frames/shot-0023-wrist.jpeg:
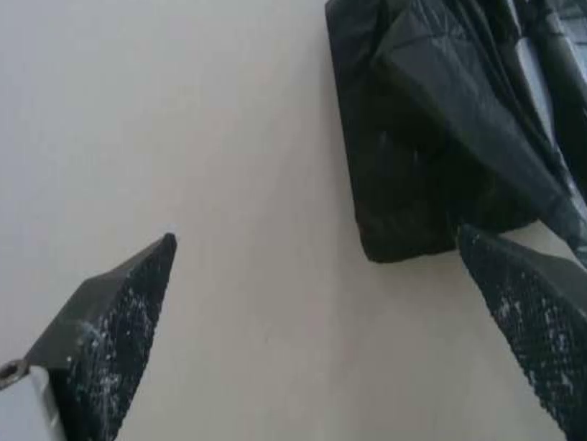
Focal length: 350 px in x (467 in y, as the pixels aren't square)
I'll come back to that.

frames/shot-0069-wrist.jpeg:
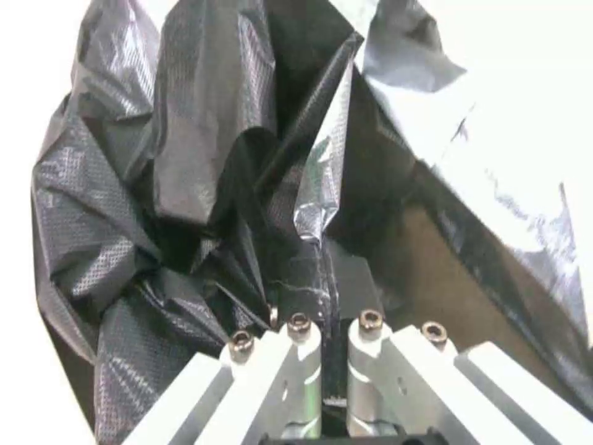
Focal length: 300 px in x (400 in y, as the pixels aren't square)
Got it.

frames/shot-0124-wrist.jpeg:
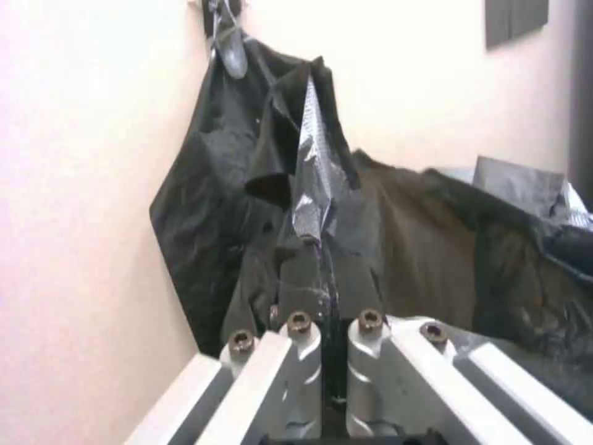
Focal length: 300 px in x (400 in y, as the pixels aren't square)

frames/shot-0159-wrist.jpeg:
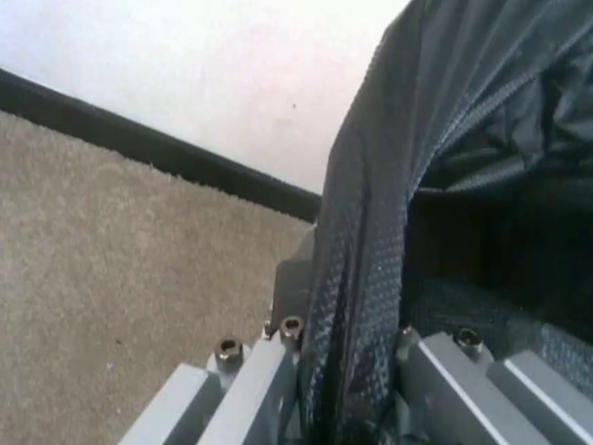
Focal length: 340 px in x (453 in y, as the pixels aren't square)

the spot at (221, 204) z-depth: 53.5 cm
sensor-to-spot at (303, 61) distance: 39.6 cm
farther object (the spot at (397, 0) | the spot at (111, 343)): the spot at (111, 343)
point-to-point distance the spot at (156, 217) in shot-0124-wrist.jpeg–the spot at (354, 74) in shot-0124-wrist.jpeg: 31.3 cm
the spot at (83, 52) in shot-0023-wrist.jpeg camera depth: 37.5 cm
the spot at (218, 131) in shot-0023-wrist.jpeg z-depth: 40.1 cm
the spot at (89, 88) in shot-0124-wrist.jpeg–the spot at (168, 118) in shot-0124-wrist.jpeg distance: 7.7 cm
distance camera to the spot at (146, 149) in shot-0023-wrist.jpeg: 39.4 cm
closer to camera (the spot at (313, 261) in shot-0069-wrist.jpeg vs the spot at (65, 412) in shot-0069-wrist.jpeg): the spot at (313, 261) in shot-0069-wrist.jpeg
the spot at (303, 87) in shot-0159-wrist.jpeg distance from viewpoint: 42.2 cm
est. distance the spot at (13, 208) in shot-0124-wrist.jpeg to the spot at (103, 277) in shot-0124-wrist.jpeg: 9.5 cm
